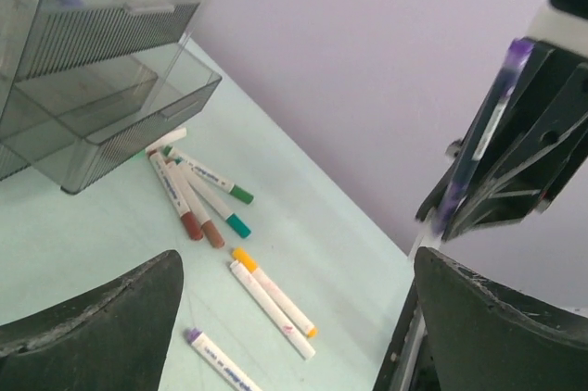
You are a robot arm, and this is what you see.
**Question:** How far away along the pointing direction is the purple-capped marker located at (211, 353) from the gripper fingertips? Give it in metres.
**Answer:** About 0.03 metres

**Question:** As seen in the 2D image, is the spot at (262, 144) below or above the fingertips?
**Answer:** Above

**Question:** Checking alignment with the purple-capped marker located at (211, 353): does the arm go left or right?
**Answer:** Left

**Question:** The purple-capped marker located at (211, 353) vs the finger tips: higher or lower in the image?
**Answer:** Lower

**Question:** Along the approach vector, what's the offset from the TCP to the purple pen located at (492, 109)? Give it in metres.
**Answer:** About 0.08 metres

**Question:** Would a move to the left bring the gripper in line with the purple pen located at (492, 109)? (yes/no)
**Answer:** No

